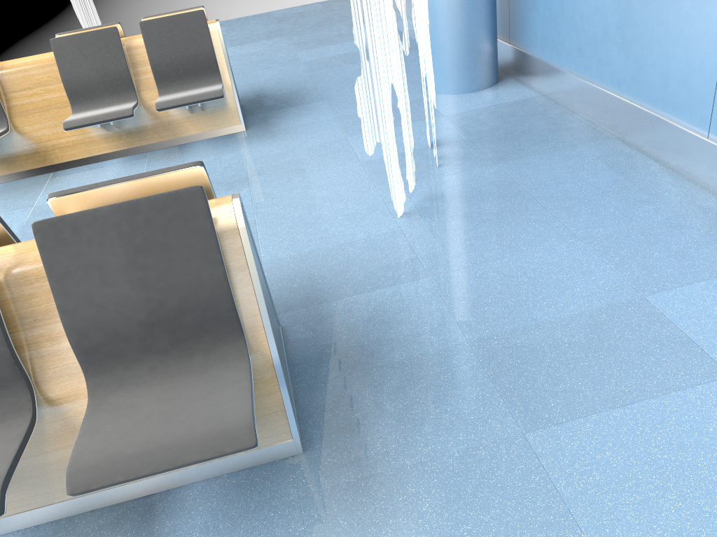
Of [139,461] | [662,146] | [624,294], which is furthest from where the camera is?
[662,146]

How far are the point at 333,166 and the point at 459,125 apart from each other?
97cm

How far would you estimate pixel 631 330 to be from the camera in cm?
233

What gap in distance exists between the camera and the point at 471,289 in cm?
269

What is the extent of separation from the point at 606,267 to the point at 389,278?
3.11 ft

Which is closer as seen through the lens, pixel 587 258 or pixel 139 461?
pixel 139 461

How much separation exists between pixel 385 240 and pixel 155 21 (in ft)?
9.19

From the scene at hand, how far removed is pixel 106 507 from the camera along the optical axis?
1995mm

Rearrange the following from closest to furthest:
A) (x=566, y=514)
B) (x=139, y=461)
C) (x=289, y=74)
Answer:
(x=139, y=461)
(x=566, y=514)
(x=289, y=74)

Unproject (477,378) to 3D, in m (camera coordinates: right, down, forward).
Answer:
(0.43, 0.40, 2.23)

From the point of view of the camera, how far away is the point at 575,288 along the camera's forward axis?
2591 mm

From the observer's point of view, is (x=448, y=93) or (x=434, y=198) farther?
(x=448, y=93)

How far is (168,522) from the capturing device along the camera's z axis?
191 centimetres

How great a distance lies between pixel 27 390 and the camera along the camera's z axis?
186cm

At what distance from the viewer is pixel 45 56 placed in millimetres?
4652

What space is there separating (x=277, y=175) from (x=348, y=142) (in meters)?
0.62

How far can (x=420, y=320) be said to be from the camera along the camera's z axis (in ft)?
8.41

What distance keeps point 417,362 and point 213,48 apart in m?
3.42

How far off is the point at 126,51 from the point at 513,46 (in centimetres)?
300

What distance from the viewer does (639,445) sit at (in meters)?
1.89

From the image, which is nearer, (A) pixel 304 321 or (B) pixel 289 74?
(A) pixel 304 321

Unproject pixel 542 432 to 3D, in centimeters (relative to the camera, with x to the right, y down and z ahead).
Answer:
(59, 53, 199)

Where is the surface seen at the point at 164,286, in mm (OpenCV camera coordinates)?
(-569, 52, 1825)
